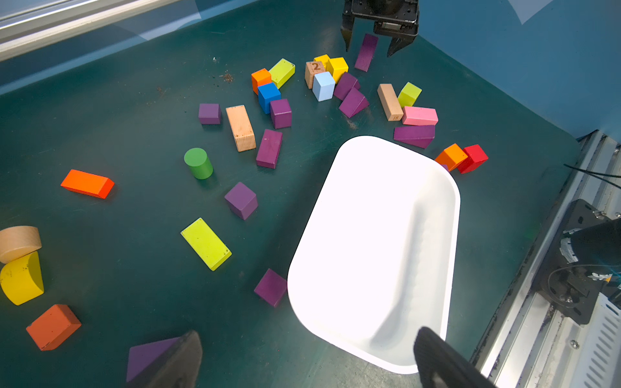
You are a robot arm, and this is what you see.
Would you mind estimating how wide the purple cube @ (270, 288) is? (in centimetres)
2.9cm
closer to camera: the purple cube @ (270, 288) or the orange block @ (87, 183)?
the purple cube
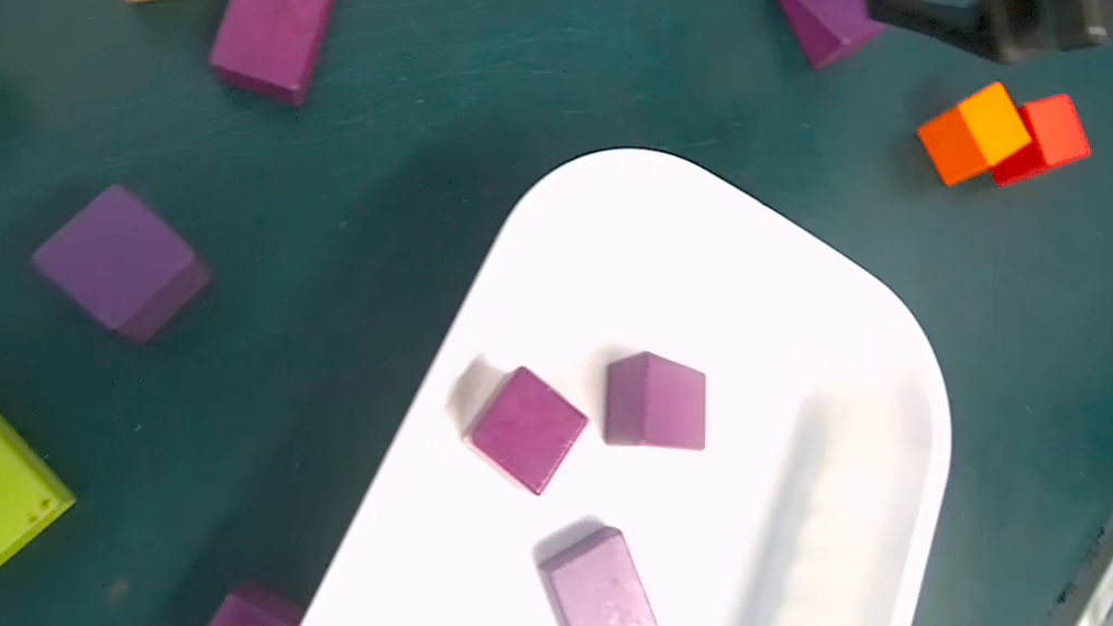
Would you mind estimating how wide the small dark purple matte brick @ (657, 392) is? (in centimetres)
3.6cm
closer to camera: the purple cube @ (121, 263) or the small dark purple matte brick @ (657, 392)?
the purple cube
